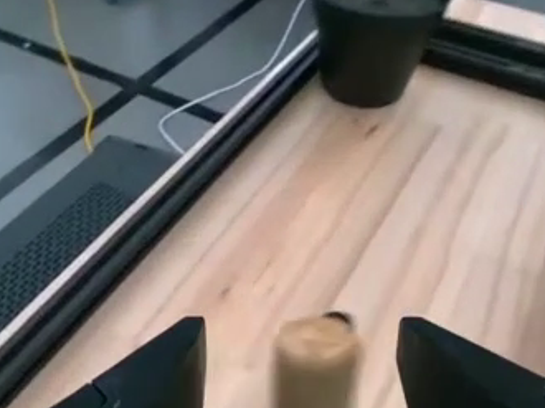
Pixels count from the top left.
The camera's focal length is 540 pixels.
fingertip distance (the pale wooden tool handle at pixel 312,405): 12 millimeters
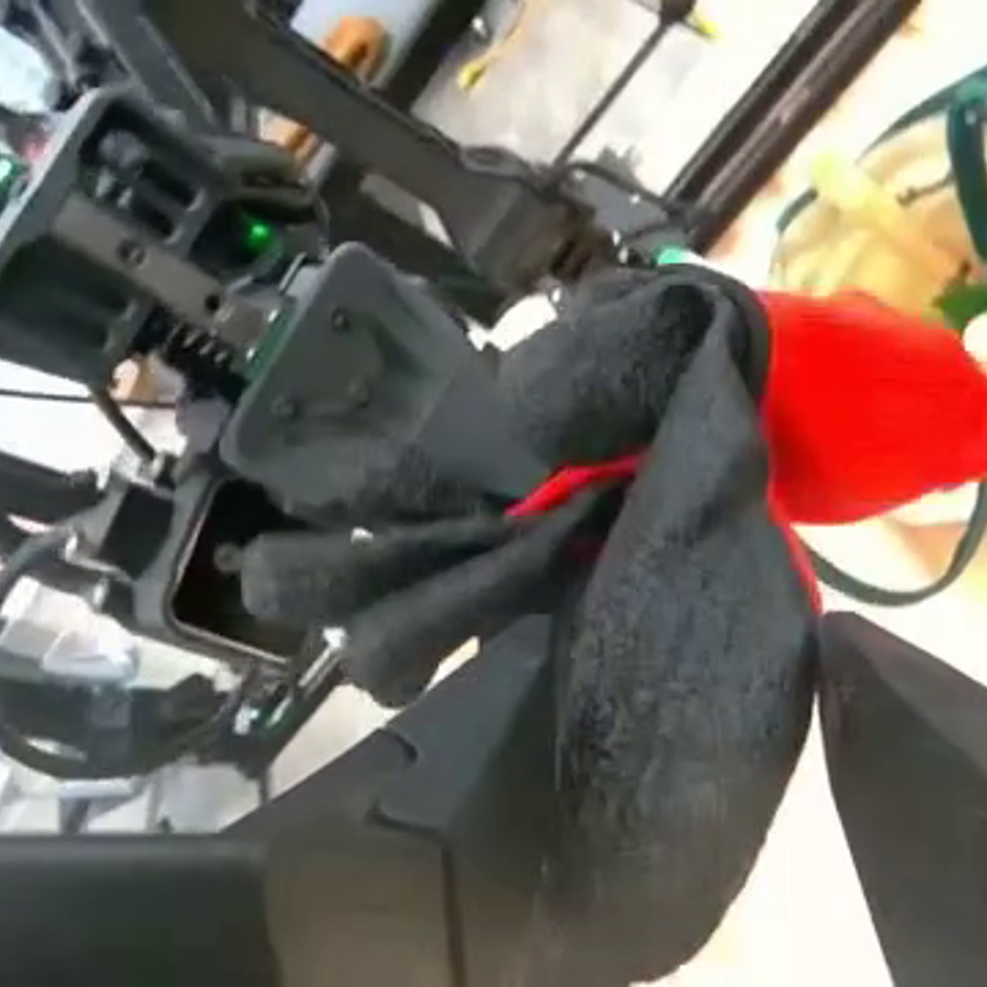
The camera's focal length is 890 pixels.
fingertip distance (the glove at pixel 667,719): 12 millimeters
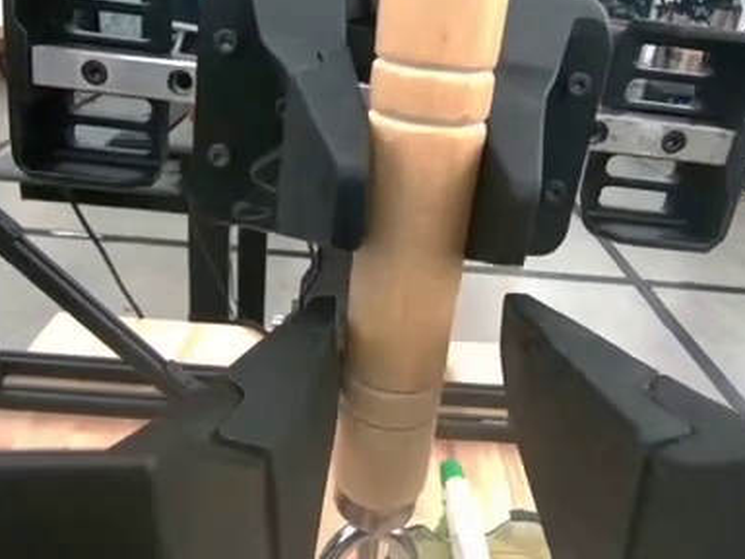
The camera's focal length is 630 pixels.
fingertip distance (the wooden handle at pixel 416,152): 35 millimeters
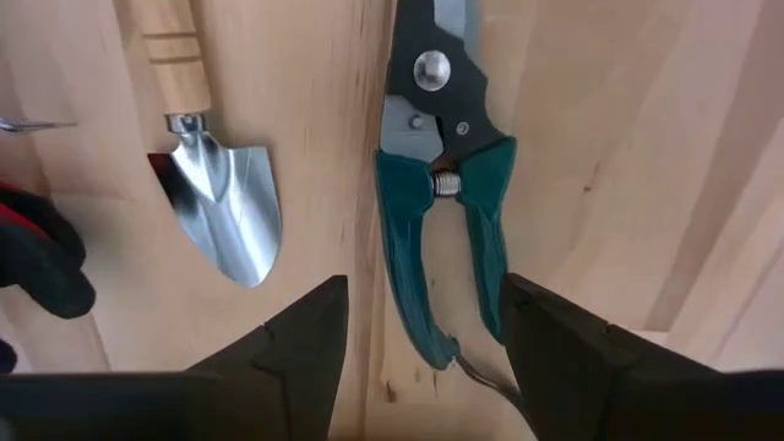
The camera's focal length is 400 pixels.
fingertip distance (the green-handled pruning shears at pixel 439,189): 45 millimeters
